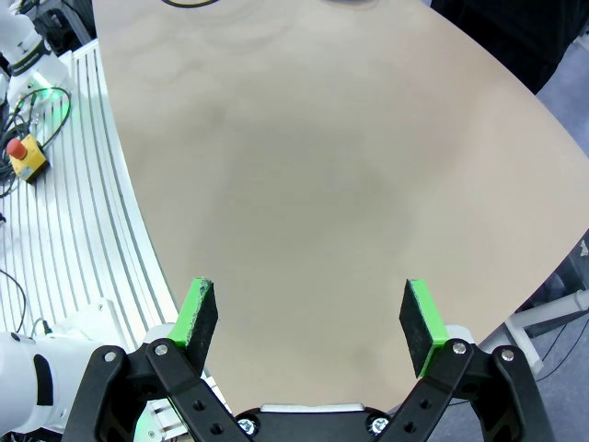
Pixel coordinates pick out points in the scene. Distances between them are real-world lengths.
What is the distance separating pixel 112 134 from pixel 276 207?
1.545 feet

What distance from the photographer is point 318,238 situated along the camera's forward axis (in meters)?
0.344

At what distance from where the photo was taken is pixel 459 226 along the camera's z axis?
0.340 m

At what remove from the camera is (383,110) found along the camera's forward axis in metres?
0.404

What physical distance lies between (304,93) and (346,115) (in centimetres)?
6.7

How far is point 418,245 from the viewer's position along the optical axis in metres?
0.336

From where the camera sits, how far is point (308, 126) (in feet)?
1.307

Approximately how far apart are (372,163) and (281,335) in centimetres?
21.6

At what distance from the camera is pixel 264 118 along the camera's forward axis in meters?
0.407

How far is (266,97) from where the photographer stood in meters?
0.420

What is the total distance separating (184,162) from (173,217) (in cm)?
7.4

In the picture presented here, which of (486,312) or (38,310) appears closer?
(486,312)

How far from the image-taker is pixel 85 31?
56.95 inches

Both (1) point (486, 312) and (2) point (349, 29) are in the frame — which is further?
(2) point (349, 29)

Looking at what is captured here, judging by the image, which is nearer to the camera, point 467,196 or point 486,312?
point 486,312

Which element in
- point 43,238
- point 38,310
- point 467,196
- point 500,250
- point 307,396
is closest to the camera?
point 307,396

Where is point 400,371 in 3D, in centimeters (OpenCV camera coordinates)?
(10.1, 13.7, 29.1)

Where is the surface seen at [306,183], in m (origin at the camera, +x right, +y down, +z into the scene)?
(0.011, -0.051, 0.368)

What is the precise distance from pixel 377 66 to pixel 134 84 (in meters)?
0.379

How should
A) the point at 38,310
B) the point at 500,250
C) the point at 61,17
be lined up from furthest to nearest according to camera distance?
the point at 61,17 > the point at 38,310 > the point at 500,250

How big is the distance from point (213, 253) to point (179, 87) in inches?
10.63

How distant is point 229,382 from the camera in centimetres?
29.5

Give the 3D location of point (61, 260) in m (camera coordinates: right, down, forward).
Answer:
(-0.436, 0.057, 0.507)
